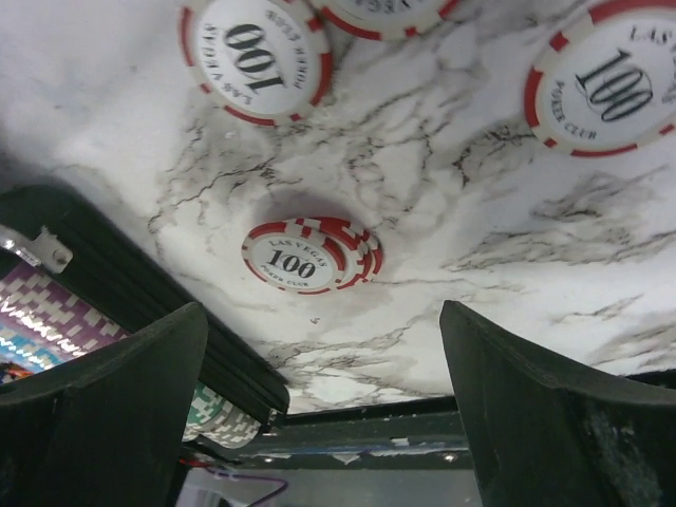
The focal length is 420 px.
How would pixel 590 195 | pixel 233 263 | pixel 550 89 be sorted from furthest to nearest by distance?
pixel 233 263
pixel 590 195
pixel 550 89

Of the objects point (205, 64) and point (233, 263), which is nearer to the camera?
point (205, 64)

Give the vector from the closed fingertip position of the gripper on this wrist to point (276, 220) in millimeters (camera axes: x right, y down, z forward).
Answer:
(-19, -33, 11)

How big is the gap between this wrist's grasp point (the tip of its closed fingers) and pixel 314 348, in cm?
9.9

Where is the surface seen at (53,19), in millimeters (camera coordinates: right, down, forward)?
(-78, -64, 112)

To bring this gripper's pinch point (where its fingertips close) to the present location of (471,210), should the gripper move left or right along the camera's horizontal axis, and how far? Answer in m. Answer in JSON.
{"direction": "right", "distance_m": 0.050}

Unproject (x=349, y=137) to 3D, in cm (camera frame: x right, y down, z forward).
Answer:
(0.2, -3.5, 12.5)

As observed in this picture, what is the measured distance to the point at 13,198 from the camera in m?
0.152

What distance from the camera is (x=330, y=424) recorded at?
0.361 metres

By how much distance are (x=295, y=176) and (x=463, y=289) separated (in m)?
0.084

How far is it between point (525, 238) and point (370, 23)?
0.089 metres

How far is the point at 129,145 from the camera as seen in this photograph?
0.143m

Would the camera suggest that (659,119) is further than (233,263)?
No

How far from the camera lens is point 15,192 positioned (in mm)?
155

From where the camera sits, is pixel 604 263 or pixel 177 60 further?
pixel 604 263

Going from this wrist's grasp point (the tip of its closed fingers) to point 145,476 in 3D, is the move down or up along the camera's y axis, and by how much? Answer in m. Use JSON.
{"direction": "down", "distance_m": 0.034}

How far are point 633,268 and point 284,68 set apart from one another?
13.5cm

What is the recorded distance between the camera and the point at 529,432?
0.080 metres

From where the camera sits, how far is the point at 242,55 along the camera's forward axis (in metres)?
0.108

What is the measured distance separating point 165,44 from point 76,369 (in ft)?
0.280

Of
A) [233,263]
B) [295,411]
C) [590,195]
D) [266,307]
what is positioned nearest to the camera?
[590,195]

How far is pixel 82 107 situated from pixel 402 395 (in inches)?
9.26

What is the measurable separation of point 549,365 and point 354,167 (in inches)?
3.16

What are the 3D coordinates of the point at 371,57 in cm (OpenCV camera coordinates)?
(0.8, -5.0, 10.5)

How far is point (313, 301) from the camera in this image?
0.202 metres

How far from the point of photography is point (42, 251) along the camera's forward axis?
0.149m

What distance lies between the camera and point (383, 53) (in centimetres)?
10.3
